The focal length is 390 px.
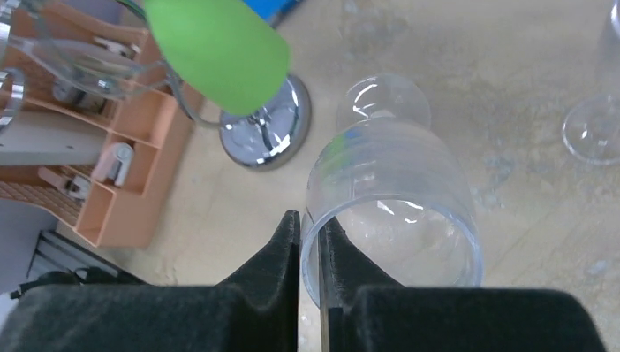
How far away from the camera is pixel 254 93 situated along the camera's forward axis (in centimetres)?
31.6

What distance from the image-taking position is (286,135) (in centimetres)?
50.8

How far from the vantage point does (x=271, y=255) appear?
0.322ft

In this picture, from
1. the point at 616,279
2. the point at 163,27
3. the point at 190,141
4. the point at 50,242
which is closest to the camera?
the point at 163,27

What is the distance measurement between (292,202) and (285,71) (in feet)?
0.72

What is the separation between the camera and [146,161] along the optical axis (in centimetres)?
59.8

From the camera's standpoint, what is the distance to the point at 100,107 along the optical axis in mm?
743

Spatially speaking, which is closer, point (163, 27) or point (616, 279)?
point (163, 27)

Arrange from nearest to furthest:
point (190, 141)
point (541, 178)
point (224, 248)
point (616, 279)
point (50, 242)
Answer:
point (616, 279), point (541, 178), point (224, 248), point (190, 141), point (50, 242)

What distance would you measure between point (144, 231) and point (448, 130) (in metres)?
0.47

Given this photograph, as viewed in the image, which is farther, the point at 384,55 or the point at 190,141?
the point at 190,141

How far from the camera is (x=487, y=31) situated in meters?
0.42

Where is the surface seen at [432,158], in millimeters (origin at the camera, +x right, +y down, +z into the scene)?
(45, -6, 141)

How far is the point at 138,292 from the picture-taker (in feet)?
0.11

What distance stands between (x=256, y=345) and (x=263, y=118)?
49.4 centimetres

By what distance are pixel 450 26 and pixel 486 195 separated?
20.1cm

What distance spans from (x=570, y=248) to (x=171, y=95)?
0.55m

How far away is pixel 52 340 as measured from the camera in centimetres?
3.2

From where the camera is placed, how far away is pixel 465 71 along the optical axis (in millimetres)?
426

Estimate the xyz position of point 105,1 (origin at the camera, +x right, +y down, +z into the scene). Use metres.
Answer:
(-0.414, -0.353, 0.776)

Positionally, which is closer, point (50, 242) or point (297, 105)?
point (297, 105)

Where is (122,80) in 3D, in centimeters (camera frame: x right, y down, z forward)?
(-18.8, -9.5, 38.4)

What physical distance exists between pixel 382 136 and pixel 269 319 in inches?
4.52
